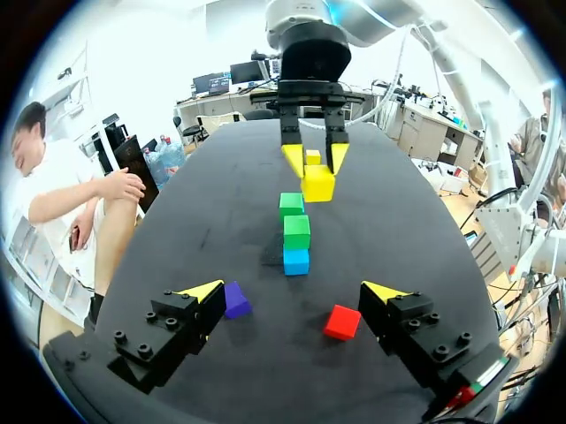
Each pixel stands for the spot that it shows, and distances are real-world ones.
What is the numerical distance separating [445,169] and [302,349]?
239.4cm

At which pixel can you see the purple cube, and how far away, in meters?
[235,300], 0.183 meters

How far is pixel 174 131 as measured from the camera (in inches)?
70.47

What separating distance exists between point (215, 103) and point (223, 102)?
151mm

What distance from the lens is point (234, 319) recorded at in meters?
0.192

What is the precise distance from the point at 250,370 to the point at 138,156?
1944 millimetres

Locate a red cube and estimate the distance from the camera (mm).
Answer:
[342,321], 164 mm

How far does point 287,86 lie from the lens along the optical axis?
0.169 metres

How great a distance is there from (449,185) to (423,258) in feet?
6.993

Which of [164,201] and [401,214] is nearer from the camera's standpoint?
[401,214]

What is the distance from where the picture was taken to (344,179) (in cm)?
38.6

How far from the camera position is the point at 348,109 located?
2389 mm

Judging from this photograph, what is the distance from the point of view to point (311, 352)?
0.537 feet

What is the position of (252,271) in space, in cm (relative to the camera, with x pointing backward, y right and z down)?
(-24.0, -5.3, 7.5)

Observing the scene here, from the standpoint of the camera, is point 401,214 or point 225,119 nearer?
point 401,214

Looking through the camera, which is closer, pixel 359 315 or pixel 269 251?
pixel 359 315

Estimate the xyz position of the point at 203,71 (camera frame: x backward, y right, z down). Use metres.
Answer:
(-2.134, -1.455, -2.394)

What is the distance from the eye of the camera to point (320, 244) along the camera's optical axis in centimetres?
27.1

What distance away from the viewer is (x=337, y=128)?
189mm
